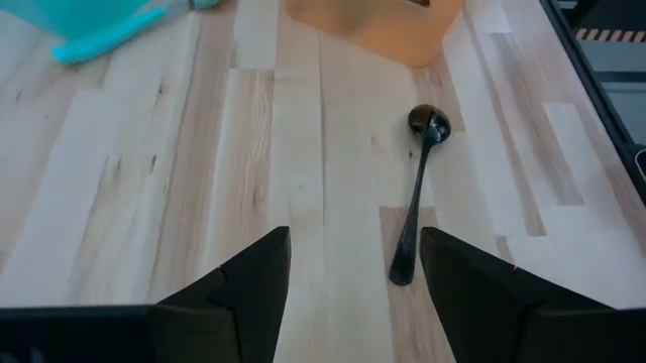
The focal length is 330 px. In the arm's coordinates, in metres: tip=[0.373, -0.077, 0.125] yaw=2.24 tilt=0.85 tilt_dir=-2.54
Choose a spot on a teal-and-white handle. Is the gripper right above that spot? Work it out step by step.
Teal-and-white handle: pixel (82, 49)
Spot straight below the gripper: (328, 303)
Gap right in the image ≈ -0.227 m
Gap up in the image ≈ 0.218 m
Image right, in the arm's axes = (cos(yaw), sin(yaw)) = (cos(2.24), sin(2.24)) = (-0.620, 0.784)
Image up, in the arm's axes = (-sin(yaw), cos(yaw)) = (-0.784, -0.620)
Move = gap right × image right + gap up × image up = -0.227 × (-0.620, 0.784) + 0.218 × (-0.784, -0.620) = (-0.030, -0.313) m
Target = tip + move = (0.373, -0.077) + (-0.030, -0.313) = (0.343, -0.390) m
Distance to move = √((-0.030)² + (-0.313)²) = 0.314 m
Lined up (within 0.02 m)? 0.314 ≥ 0.02, so no
